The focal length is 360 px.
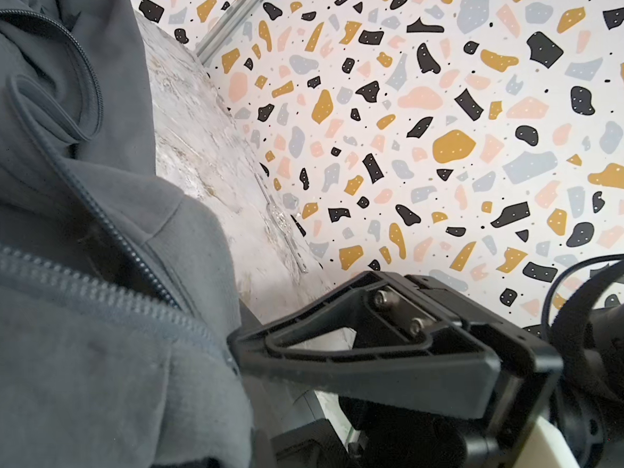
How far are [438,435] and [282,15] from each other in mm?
833

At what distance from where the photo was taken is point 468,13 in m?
0.728

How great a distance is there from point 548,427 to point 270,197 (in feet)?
1.884

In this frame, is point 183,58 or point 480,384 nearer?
point 480,384

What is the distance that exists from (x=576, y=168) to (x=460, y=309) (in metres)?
0.681

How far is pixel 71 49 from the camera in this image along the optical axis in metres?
0.231

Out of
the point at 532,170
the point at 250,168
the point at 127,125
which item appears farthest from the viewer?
the point at 532,170

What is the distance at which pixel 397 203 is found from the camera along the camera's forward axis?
75.9 cm

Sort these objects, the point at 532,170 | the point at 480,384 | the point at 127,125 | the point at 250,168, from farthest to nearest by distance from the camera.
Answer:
the point at 532,170, the point at 250,168, the point at 127,125, the point at 480,384

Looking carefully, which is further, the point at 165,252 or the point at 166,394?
the point at 165,252

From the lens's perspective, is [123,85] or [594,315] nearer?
[594,315]

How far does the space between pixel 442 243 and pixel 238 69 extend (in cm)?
55.6

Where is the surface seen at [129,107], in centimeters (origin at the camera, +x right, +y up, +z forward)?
(-16.2, 10.6, 29.5)

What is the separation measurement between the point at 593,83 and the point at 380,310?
730mm

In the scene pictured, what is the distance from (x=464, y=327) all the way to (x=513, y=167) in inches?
26.20

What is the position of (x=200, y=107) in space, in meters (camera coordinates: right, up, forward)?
(-0.201, 0.211, 0.619)

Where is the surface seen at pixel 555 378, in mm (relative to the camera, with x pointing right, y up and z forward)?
(75, -44, 132)

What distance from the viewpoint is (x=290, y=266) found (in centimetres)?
56.7

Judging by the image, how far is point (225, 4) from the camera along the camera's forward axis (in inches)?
30.26

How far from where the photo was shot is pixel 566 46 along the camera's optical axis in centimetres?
70.5

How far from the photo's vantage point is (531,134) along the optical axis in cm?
71.8

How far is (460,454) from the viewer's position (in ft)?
0.421

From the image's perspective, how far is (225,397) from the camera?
6.9 centimetres
